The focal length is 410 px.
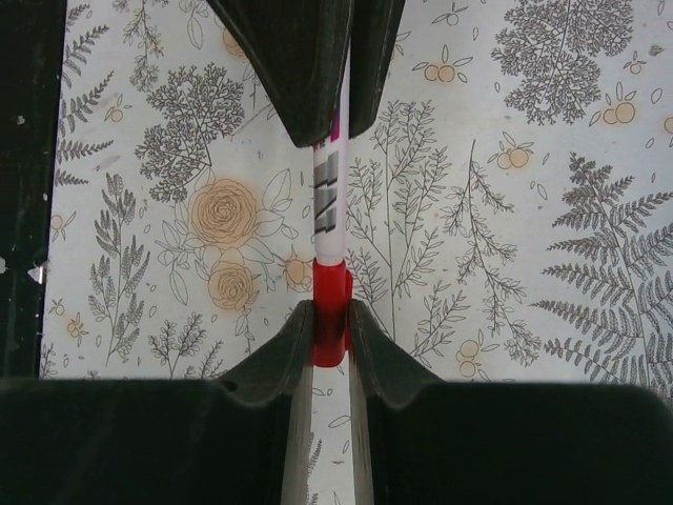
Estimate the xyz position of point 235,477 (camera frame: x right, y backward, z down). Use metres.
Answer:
(-0.011, -0.046, 0.025)

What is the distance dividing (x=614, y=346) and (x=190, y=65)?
28.0cm

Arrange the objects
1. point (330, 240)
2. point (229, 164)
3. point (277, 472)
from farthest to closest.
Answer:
point (229, 164) > point (330, 240) > point (277, 472)

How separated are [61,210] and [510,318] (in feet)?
0.864

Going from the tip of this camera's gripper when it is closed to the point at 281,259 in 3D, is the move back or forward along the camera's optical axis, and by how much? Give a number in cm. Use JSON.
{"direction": "forward", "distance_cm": 8.0}

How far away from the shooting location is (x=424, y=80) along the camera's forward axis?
22.8 cm

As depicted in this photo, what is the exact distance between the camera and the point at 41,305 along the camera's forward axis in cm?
24.3

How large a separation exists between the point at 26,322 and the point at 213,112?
167mm

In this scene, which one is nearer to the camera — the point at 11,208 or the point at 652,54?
the point at 652,54

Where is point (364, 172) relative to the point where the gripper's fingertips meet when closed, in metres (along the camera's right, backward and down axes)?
(0.017, -0.079, -0.066)

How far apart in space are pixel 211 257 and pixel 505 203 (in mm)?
163

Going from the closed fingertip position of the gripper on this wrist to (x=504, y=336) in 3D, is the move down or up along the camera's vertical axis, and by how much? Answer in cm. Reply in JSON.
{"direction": "down", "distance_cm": 2.2}

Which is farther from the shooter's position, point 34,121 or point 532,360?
point 34,121

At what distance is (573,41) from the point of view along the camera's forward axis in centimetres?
22.1

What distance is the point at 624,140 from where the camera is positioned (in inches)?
8.48

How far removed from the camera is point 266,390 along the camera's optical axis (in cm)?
7.1

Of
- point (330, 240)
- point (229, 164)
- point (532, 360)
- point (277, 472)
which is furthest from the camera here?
point (229, 164)

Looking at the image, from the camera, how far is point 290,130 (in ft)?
0.370

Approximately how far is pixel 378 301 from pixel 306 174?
0.265ft

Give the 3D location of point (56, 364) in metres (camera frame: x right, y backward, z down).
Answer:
(-0.164, -0.239, 0.063)

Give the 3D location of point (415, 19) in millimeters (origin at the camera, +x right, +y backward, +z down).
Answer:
(45, -231, -134)

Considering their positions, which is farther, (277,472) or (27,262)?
(27,262)

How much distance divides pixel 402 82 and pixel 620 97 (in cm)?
11.6

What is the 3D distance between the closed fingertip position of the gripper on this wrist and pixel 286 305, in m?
0.083

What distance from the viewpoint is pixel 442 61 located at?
0.228 metres

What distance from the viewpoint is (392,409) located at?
0.042 meters

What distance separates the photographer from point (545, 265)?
215mm
